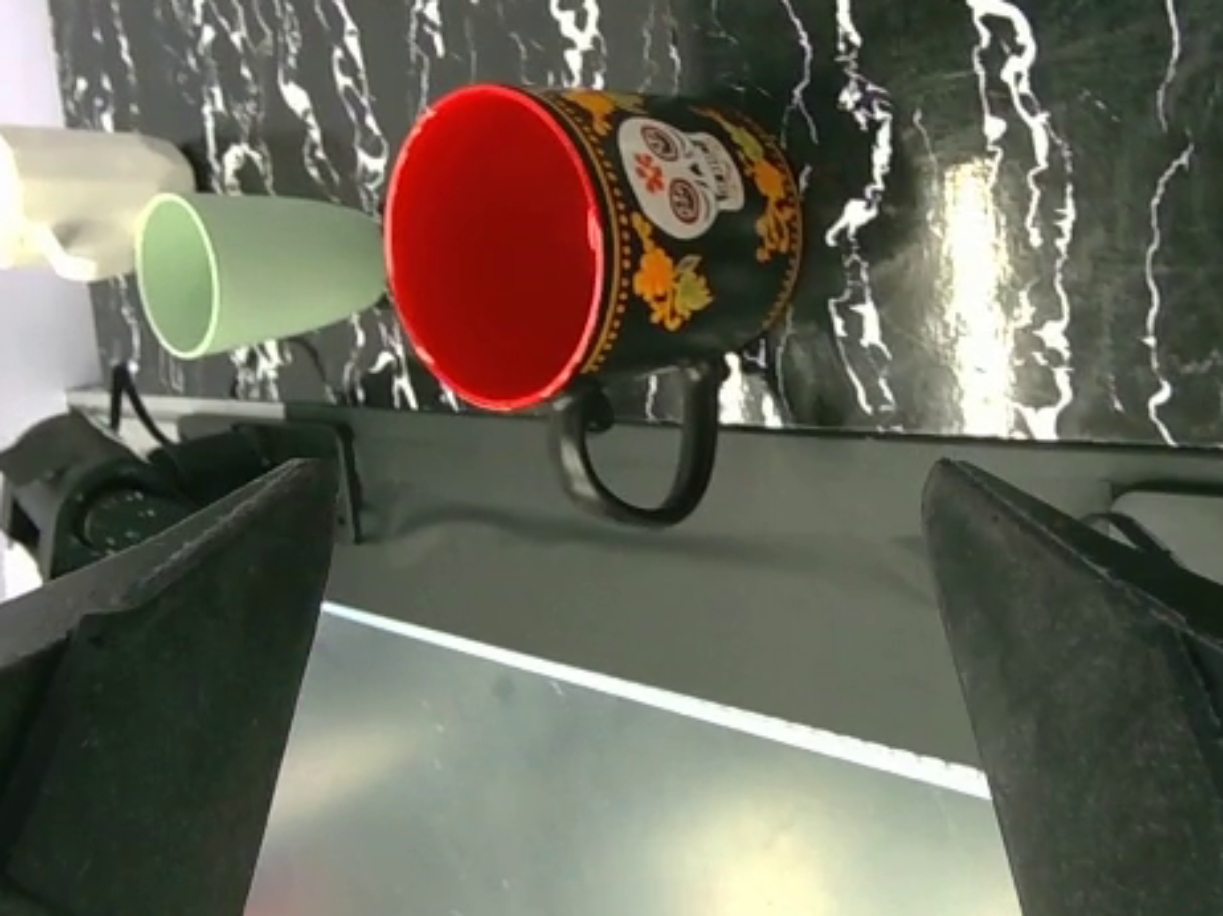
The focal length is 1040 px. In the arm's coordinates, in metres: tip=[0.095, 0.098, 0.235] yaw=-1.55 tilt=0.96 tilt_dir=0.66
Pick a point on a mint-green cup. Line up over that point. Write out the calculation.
Mint-green cup: pixel (236, 268)
Spot straight below the gripper: (1109, 319)
Gap right in the picture ≈ -0.347 m
Gap up in the picture ≈ 0.005 m
Picture right, in the arm's axes = (cos(yaw), sin(yaw)) = (cos(-1.55), sin(-1.55)) = (0.021, -1.000)
Picture up, in the arm's axes = (-sin(yaw), cos(yaw)) = (1.000, 0.021)
Move = gap right × picture right + gap up × picture up = -0.347 × (0.021, -1.000) + 0.005 × (1.000, 0.021) = (-0.002, 0.347) m
Target = tip + move = (0.095, 0.098) + (-0.002, 0.347) = (0.093, 0.445) m
Length of the move = √((-0.002)² + 0.347²) = 0.347 m
Lined up before the move (within 0.02 m)? 0.347 ≥ 0.02, so no
